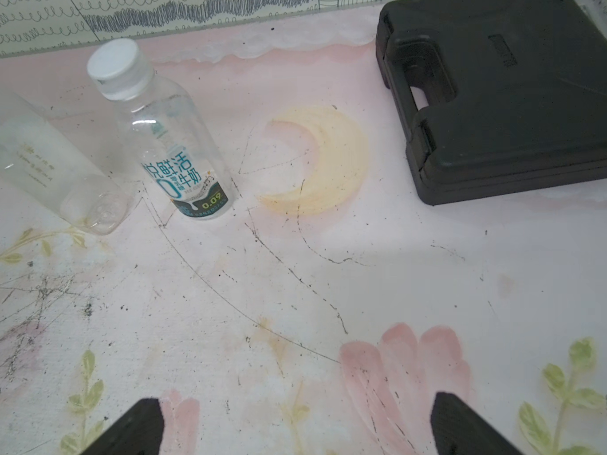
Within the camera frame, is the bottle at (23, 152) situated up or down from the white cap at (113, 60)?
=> down
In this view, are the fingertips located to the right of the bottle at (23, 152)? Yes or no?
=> yes
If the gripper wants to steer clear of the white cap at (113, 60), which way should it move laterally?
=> right
